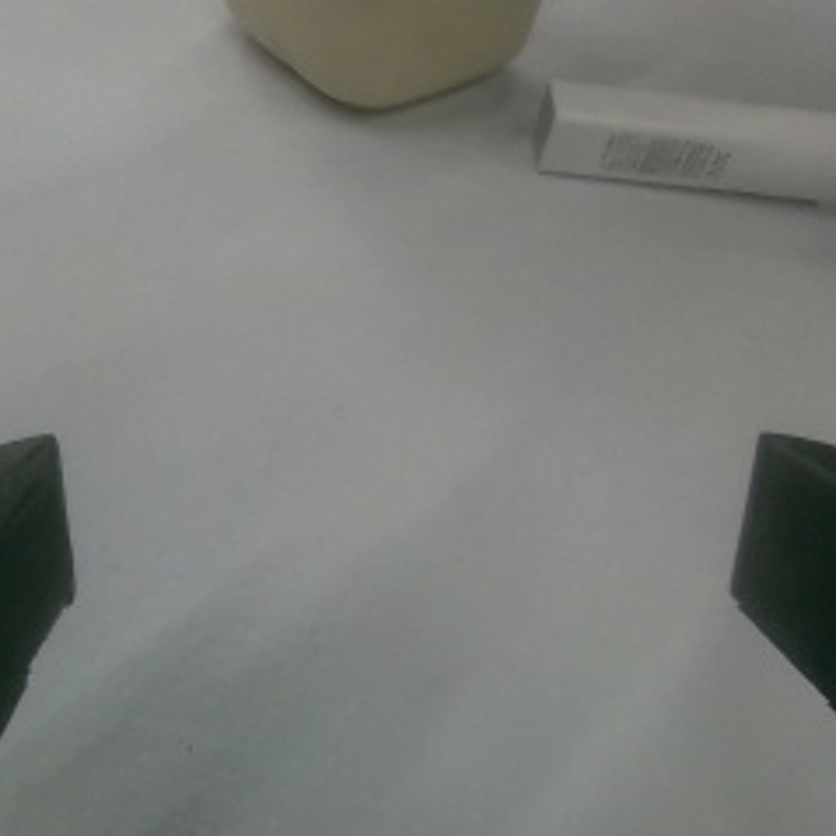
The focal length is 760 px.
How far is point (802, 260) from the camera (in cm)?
21.2
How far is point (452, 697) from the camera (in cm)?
13.1
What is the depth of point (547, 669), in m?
0.14
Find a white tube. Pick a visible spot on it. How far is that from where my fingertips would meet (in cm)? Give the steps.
Where the fingertips would meet: pixel (394, 470), depth ≈ 11.4 cm
White tube: pixel (624, 134), depth ≈ 21.0 cm
Forward = object depth - fingertip depth = 21.0 - 11.4 = 9.6 cm
Right of the fingertips ≈ 7.2 cm
Down from the fingertips ≈ -8.7 cm
Distance = √(forward² + right² + down²) = √(9.6² + 7.2² + (-8.7)²) = 14.8 cm
